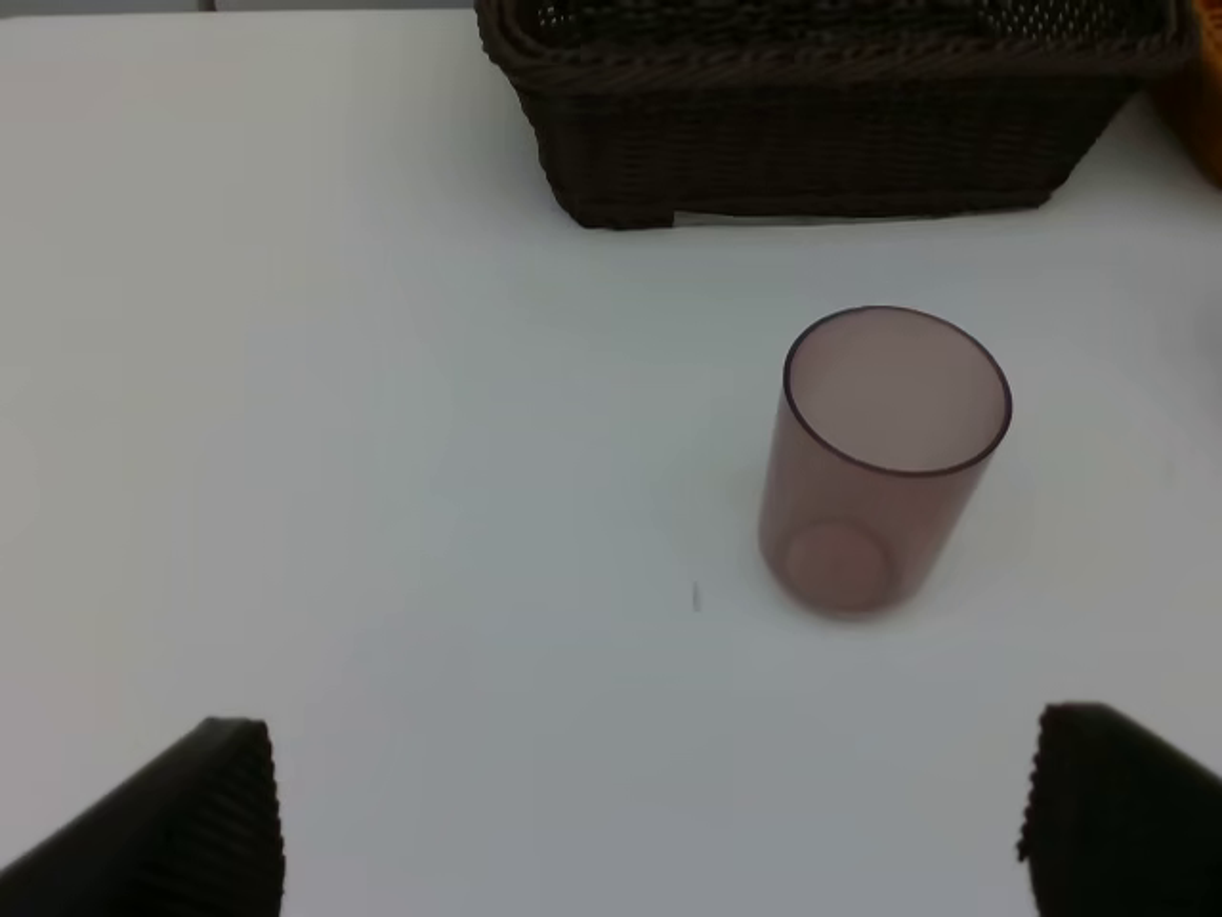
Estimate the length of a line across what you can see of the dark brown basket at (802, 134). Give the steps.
Physical size ≈ 24.8 cm
Opposite edges: (526, 114), (1114, 114)
Apparent size = 1114 − 526 = 588 px
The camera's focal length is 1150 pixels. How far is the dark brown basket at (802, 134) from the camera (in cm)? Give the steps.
Depth = focal length × physical size ÷ apparent size = 1150 × 24.8 ÷ 588 = 48.5 cm
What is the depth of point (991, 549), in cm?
43.1
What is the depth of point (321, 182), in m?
0.54
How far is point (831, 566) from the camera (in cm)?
38.1
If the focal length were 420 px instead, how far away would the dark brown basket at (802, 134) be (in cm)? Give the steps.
Depth = focal length × physical size ÷ apparent size = 420 × 24.8 ÷ 588 = 17.7 cm
